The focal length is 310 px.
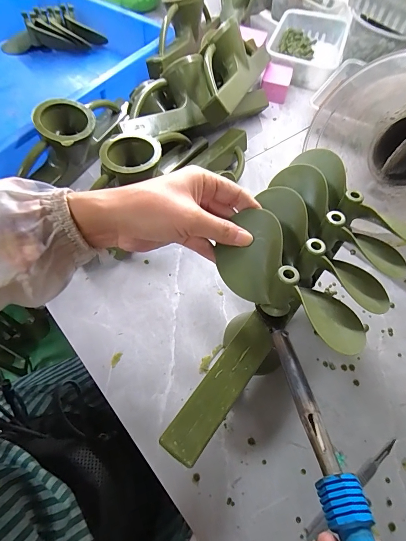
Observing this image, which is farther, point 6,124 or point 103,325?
point 6,124

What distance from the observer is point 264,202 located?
32.2 centimetres

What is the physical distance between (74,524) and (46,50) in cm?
84.0

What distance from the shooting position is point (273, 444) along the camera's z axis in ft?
1.061

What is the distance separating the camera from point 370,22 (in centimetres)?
66.7

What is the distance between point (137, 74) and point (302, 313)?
0.494 m

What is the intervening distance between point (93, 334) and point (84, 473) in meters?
0.153

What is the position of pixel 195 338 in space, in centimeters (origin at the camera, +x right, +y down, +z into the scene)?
(-1.0, 8.6, 38.3)

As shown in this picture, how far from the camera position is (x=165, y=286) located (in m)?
0.421

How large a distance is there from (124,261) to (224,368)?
0.755ft

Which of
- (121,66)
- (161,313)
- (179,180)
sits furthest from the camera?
(121,66)

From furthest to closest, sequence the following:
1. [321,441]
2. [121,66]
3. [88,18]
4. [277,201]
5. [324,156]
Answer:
[88,18]
[121,66]
[324,156]
[277,201]
[321,441]

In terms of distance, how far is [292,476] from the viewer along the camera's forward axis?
308 mm

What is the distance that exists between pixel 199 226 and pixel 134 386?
20.3 cm

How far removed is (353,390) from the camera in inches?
14.22

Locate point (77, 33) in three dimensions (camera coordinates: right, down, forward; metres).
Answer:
(-0.256, -0.479, 0.669)

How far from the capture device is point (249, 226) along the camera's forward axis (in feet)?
0.966

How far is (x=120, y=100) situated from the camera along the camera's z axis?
0.563 metres

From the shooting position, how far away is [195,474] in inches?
11.97

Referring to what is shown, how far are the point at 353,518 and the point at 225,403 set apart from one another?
119 mm

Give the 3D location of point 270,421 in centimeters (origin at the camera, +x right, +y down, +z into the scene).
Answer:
(7.5, 16.9, 33.6)

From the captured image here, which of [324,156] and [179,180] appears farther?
[324,156]

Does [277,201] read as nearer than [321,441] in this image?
No
